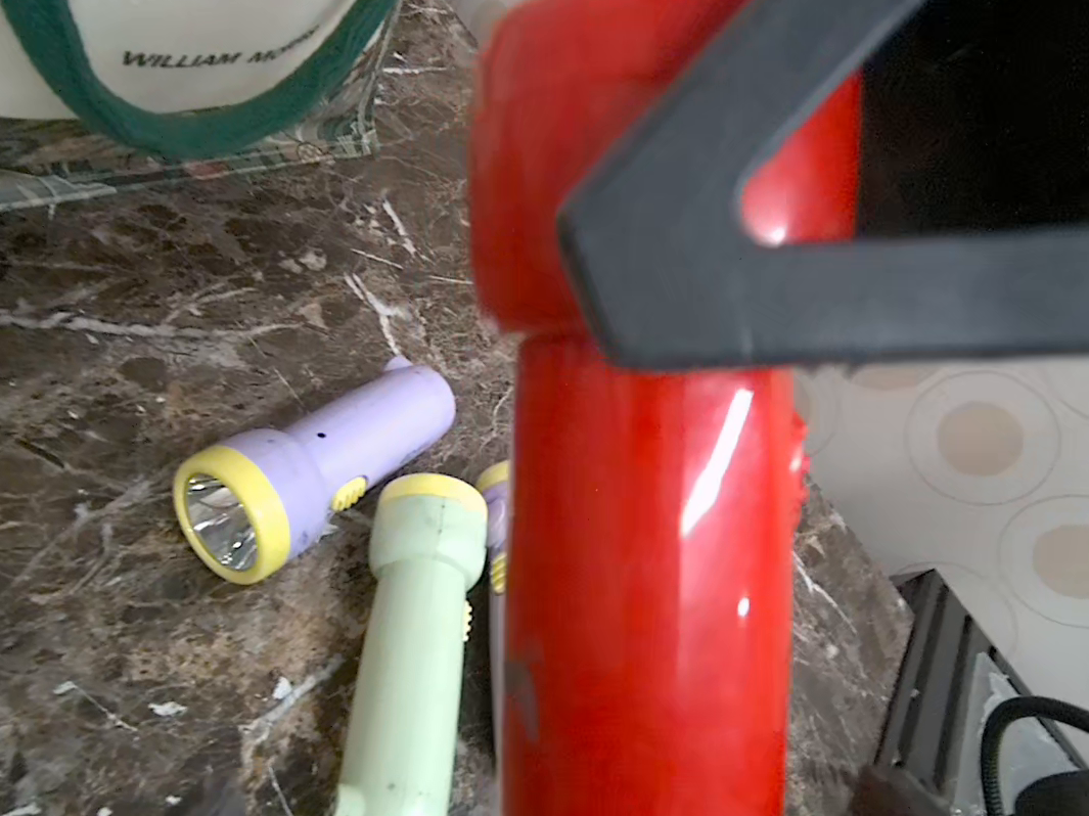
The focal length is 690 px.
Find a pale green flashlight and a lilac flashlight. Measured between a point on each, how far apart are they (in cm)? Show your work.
Pale green flashlight: at (429, 524), depth ≈ 26.0 cm
Lilac flashlight: at (260, 494), depth ≈ 22.4 cm
Gap across the image ≈ 5.1 cm
Depth gap = 26.0 - 22.4 = 3.6 cm
Distance = √(gap across the image² + depth gap²) = √(5.1² + 3.6²) = 6.2 cm
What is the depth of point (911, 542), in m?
0.597
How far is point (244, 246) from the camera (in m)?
0.335
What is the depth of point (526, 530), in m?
0.073
